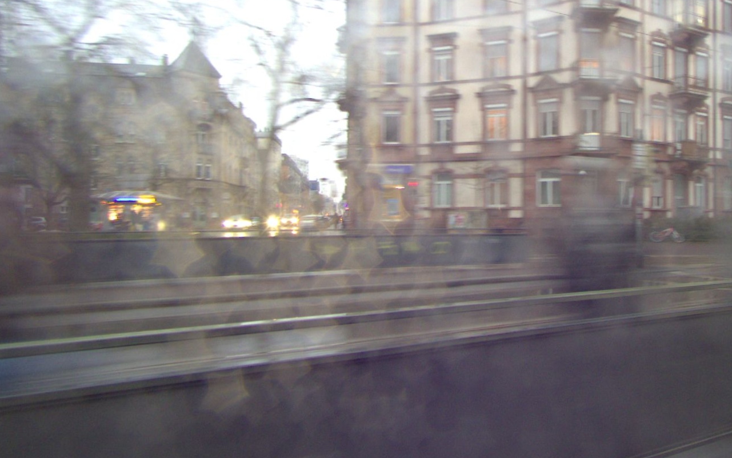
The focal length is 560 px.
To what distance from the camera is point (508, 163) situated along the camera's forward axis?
3175 centimetres

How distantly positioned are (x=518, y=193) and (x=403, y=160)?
23.8ft

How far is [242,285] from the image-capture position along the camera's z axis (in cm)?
1022

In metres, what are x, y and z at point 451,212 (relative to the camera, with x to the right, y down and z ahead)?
(5.07, -0.91, 32.96)

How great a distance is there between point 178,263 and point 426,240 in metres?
5.43

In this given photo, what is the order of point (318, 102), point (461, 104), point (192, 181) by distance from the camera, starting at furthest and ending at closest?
point (192, 181), point (461, 104), point (318, 102)

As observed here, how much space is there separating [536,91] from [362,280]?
23448mm

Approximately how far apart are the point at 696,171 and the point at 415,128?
58.7 ft

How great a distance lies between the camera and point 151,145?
52774 mm

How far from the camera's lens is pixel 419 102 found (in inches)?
1349

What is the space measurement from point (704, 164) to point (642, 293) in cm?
3627

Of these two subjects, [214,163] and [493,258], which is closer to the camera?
[493,258]

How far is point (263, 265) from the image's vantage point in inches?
468

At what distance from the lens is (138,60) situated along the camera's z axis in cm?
2016

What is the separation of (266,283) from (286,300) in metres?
1.06

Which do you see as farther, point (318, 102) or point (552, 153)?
point (552, 153)

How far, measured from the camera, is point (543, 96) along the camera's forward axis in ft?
99.4

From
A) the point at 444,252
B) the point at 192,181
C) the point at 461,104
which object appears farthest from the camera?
the point at 192,181

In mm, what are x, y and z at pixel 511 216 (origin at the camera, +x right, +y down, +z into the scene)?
(8379, -664, 31729)

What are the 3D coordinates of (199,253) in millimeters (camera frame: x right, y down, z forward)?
(-3177, 446, 11395)

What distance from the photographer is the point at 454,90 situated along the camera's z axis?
32.9 meters

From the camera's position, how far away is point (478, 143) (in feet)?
107

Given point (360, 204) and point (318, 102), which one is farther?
point (360, 204)
